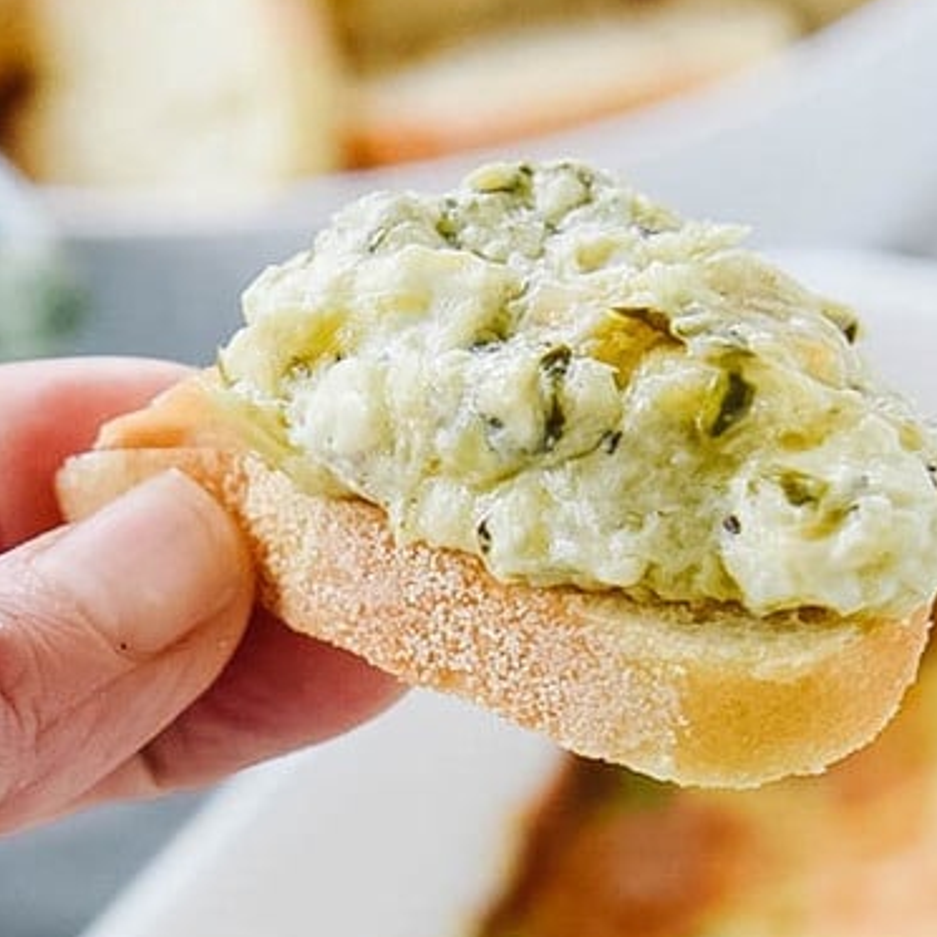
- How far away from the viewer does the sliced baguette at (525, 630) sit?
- Estimated at 37.0 cm.
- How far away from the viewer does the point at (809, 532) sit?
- Estimated at 35.5 cm.
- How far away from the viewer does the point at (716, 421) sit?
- Estimated at 36.1 cm.
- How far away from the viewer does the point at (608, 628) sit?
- Estimated at 36.4 cm.
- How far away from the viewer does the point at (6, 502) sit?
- Estimated at 42.7 cm.
